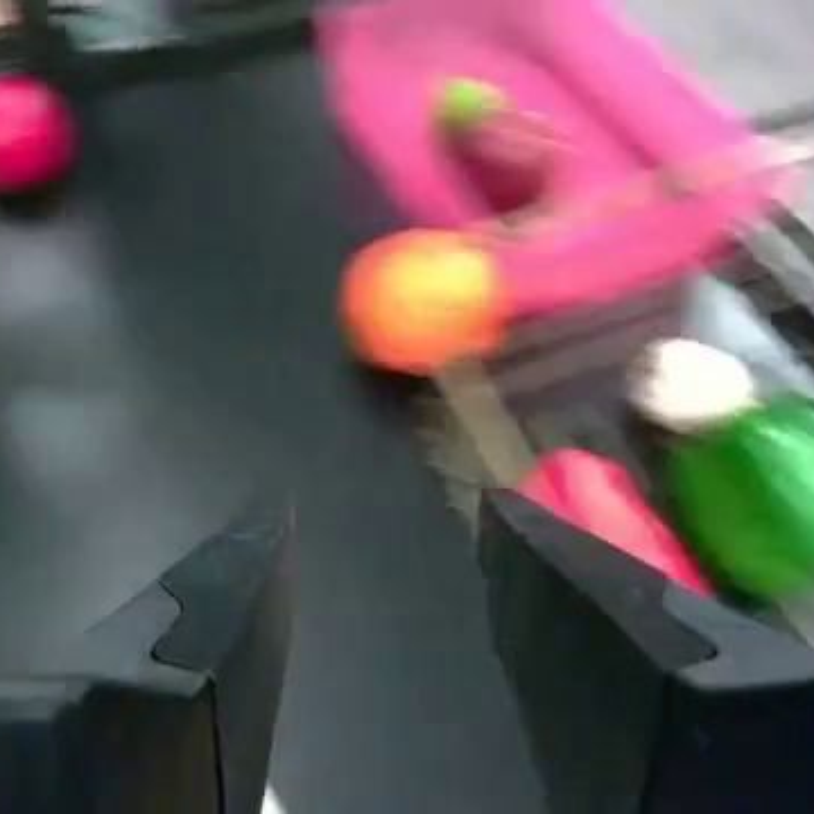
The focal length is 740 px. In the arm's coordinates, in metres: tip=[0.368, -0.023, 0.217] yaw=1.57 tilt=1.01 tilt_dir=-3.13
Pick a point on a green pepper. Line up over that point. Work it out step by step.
Green pepper: pixel (785, 478)
Going straight down, the gripper lands at: (371, 793)
Offset right in the image ≈ 0.165 m
Offset up in the image ≈ 0.100 m
Image right, in the arm's axes = (cos(yaw), sin(yaw)) = (cos(1.57), sin(1.57)) = (0.001, 1.000)
Image up, in the arm's axes = (-sin(yaw), cos(yaw)) = (-1.000, 0.001)
Move = offset right * image right + offset up * image up = 0.165 * (0.001, 1.000) + 0.100 * (-1.000, 0.001) = (-0.100, 0.165) m
Target = tip + move = (0.368, -0.023) + (-0.100, 0.165) = (0.268, 0.142) m
Distance to move = sqrt((-0.100)^2 + 0.165^2) = 0.193 m
Already lined up (within 0.02 m)? 0.193 >= 0.02, so no
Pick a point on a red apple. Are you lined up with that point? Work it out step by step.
Red apple: pixel (7, 116)
Going straight down, the gripper lands at: (371, 793)
Offset right in the image ≈ -0.213 m
Offset up in the image ≈ 0.358 m
Image right, in the arm's axes = (cos(yaw), sin(yaw)) = (cos(1.57), sin(1.57)) = (0.001, 1.000)
Image up, in the arm's axes = (-sin(yaw), cos(yaw)) = (-1.000, 0.001)
Move = offset right * image right + offset up * image up = -0.213 * (0.001, 1.000) + 0.358 * (-1.000, 0.001) = (-0.358, -0.213) m
Target = tip + move = (0.368, -0.023) + (-0.358, -0.213) = (0.010, -0.236) m
Distance to move = sqrt((-0.358)^2 + (-0.213)^2) = 0.417 m
Lined up (within 0.02 m)? 0.417 >= 0.02, so no
